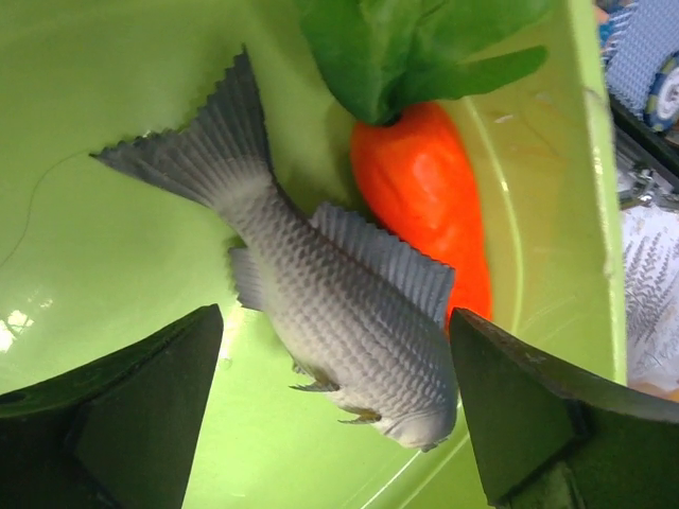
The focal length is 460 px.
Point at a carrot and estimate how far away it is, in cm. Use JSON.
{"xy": [414, 175], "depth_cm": 15.8}
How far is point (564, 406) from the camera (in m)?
0.07
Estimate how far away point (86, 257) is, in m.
0.15
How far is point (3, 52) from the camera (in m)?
0.12
